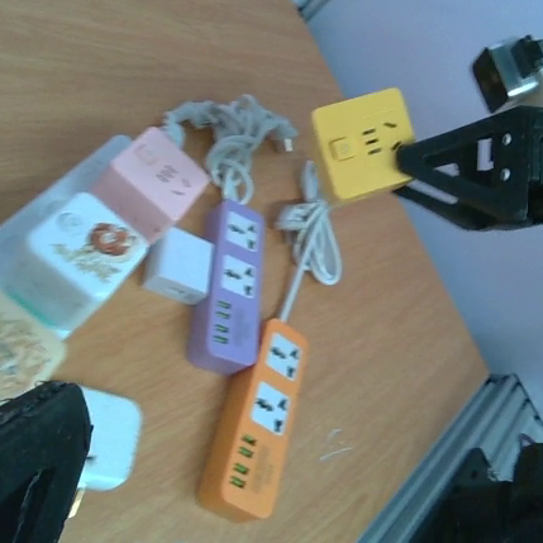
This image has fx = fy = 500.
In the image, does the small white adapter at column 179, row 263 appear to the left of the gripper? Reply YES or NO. YES
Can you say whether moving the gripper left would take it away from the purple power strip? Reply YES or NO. NO
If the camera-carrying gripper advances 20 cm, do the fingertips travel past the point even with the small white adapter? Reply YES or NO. NO
